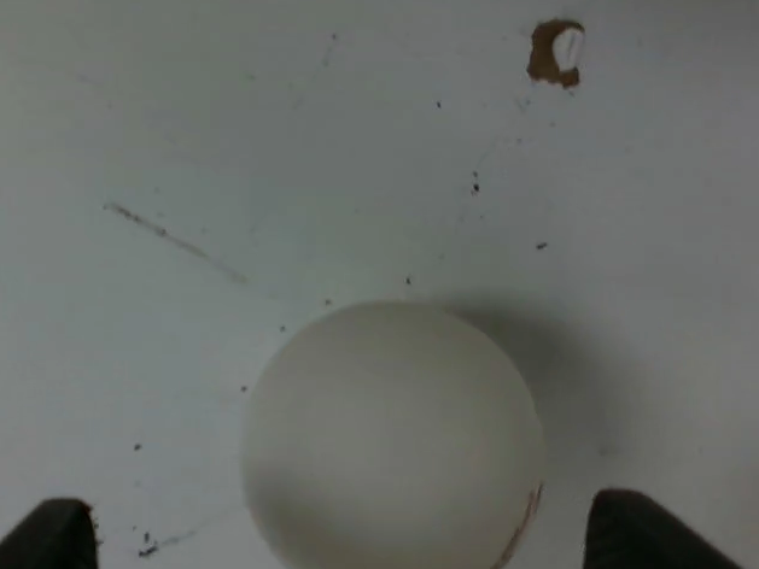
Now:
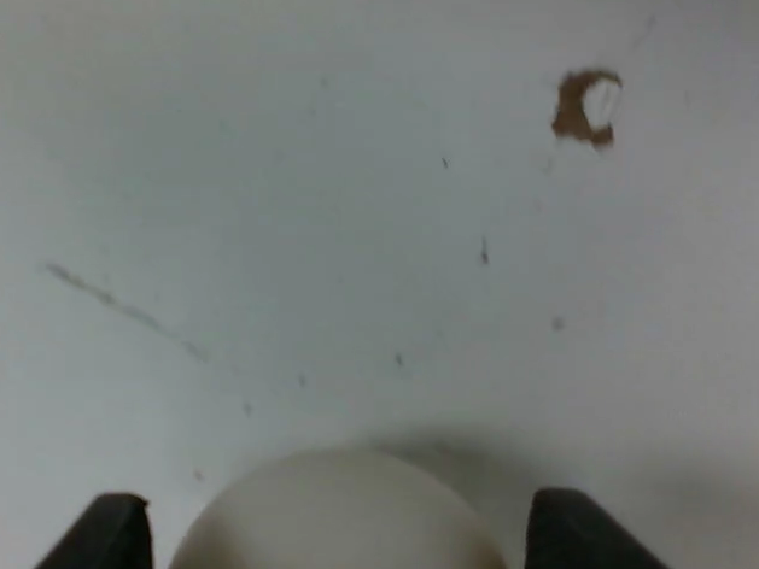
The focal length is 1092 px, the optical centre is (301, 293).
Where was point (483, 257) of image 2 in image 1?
[475, 185]
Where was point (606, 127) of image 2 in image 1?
[573, 70]
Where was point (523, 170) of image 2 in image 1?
[506, 110]
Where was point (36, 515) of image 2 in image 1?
[104, 414]
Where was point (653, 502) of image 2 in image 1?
[628, 391]
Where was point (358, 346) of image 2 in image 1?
[372, 264]
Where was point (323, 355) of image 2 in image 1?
[343, 272]
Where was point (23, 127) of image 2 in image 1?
[86, 86]
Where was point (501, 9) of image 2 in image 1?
out of view
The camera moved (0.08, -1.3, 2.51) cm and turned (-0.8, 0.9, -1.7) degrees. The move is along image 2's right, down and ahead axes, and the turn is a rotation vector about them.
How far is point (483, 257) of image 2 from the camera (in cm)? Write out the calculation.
Same point in image 1: (475, 185)
Lens distortion: small
Without the rotation = (475, 185) rotated by (0.8, -0.9, 1.7) degrees = (461, 175)
Parallax in y = 175 - 257 = -82 px
Pixels from centre = 175 - 293 = -118 px
Depth = (focal length * move down - pixels from centre * move ahead) / parallax = (1092 * (-1.3) - (-118) * 2.51) / (-82) = (-1419.6 - (-296.18)) / (-82) = -1123.42 / (-82) = 13.7 cm
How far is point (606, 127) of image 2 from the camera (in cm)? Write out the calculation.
Same point in image 1: (573, 70)
Lens distortion: small
Without the rotation = (573, 70) rotated by (0.8, -0.9, 1.7) degrees = (562, 63)
Parallax in y = 63 - 127 = -64 px
Pixels from centre = 63 - 293 = -230 px
Depth = (focal length * move down - pixels from centre * move ahead) / parallax = (1092 * (-1.3) - (-230) * 2.51) / (-64) = (-1419.6 - (-577.3)) / (-64) = -842.3 / (-64) = 13.2 cm
